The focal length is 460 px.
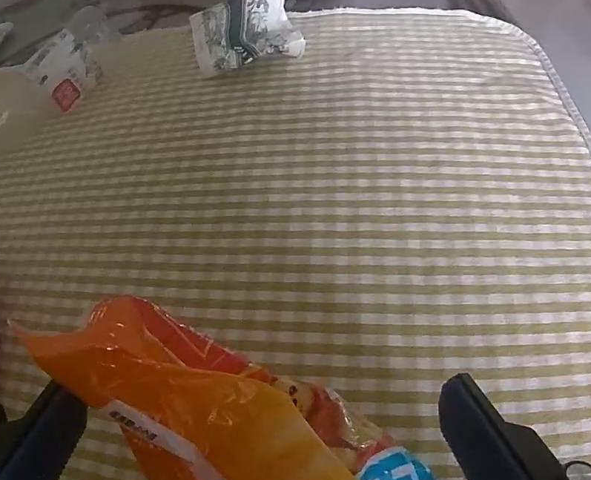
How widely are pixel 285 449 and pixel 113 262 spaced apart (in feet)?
0.584

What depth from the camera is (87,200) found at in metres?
0.271

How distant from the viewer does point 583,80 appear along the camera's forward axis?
4.907ft

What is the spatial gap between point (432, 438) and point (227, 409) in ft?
0.358

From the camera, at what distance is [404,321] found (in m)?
0.196

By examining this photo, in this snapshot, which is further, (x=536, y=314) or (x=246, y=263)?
(x=246, y=263)

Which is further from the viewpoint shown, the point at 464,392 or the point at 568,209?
the point at 568,209

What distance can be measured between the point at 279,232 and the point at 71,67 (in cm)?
24.0

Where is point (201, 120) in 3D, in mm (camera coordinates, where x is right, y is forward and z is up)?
(-64, 301, 82)

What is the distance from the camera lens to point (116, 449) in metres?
0.174

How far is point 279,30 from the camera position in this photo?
324 mm

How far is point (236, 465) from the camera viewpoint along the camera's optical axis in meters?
0.088

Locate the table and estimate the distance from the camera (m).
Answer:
(336, 199), 0.242 m

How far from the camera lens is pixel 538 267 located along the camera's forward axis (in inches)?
7.90

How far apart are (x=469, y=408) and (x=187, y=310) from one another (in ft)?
0.494

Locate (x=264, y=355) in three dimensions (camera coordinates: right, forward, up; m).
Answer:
(-0.013, 0.194, -0.050)

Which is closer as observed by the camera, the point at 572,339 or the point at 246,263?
the point at 572,339

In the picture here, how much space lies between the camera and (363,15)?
366mm
